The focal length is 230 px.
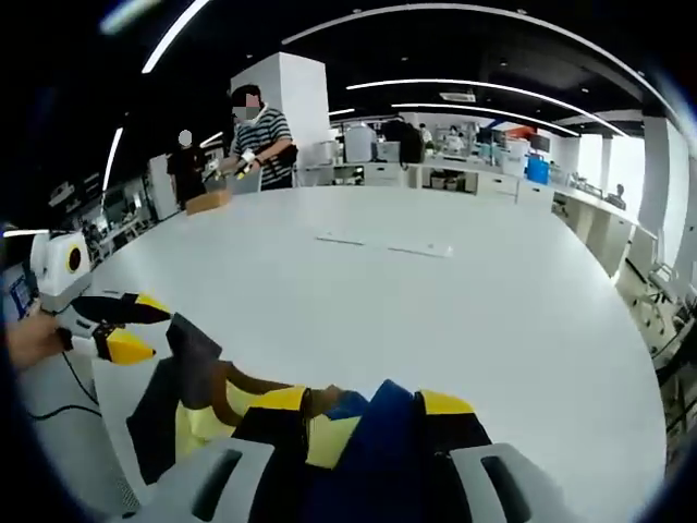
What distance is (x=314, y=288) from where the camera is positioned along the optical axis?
1.157ft

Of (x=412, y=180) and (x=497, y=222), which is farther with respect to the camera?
(x=412, y=180)

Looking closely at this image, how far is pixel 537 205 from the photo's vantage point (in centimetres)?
156.0

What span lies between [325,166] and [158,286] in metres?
2.309

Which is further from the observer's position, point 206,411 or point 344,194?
point 344,194

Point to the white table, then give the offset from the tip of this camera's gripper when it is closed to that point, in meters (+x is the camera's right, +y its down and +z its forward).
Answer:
[436,317], offset (0.088, -0.011, 0.150)

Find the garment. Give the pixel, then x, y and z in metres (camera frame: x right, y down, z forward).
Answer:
(219, 398), at (-0.136, 0.114, 0.177)

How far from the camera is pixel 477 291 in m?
0.313

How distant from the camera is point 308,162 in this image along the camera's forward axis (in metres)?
2.408

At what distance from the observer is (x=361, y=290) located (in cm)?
33.8

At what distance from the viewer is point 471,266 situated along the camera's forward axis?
1.224 ft

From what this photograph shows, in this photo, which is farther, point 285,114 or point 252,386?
point 285,114

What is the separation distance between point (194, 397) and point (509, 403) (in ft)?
0.946

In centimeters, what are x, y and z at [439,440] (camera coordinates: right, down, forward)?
(2.9, 5.6, 6.4)

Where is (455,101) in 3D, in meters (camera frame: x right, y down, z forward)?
(2.518, -4.633, 4.158)

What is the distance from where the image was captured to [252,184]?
1.315 meters

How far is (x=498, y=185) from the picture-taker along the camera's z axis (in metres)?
1.681

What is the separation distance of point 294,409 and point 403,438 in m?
0.065

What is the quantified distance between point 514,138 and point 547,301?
625.0cm
